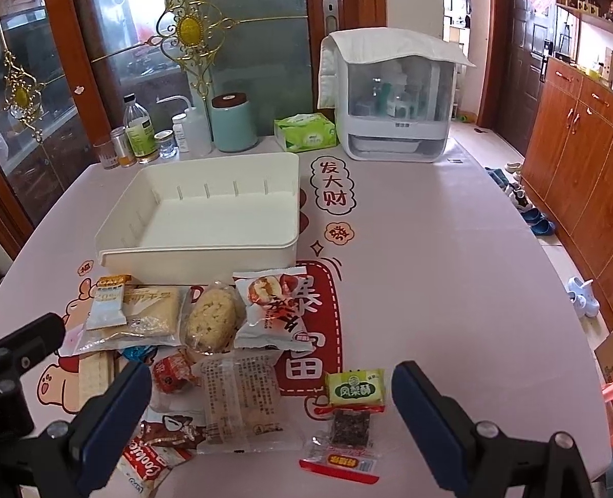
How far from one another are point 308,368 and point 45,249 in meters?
0.634

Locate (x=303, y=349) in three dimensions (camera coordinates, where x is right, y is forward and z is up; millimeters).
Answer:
(-2, 358, -118)

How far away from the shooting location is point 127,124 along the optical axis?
0.678 meters

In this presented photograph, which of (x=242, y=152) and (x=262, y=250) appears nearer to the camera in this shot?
(x=262, y=250)

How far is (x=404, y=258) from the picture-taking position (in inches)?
18.80

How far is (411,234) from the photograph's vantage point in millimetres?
516

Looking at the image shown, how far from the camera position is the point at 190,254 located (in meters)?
0.386

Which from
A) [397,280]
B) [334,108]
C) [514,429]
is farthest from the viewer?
[334,108]

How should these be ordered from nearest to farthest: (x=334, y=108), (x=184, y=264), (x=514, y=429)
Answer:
(x=514, y=429) < (x=184, y=264) < (x=334, y=108)

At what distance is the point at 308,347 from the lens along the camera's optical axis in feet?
1.183

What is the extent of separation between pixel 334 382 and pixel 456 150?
70.6 cm

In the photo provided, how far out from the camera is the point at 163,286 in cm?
44.6

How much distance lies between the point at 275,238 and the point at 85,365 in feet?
1.156

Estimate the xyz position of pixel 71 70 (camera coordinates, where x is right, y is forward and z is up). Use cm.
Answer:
(-62.9, 58.5, 52.8)

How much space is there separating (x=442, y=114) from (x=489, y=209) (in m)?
0.227

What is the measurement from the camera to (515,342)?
1.183ft

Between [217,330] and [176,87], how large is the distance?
695 millimetres

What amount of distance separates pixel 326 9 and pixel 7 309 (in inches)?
38.43

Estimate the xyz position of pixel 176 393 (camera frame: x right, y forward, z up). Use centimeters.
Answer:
(-14.7, 31.0, -16.6)

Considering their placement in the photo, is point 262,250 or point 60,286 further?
point 60,286

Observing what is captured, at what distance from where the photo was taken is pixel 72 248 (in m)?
0.521

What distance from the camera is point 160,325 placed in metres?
0.340
